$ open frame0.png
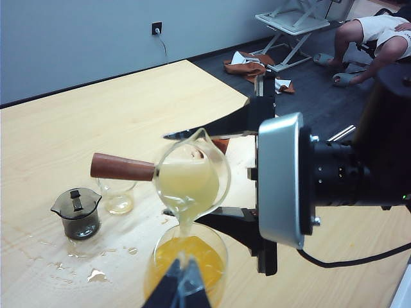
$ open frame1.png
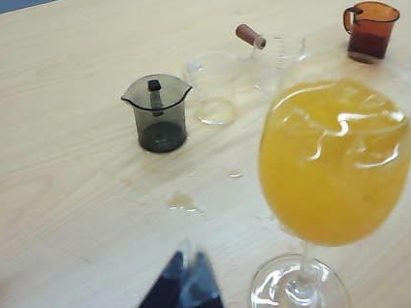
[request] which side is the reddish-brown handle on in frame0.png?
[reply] left
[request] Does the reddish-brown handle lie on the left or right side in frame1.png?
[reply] right
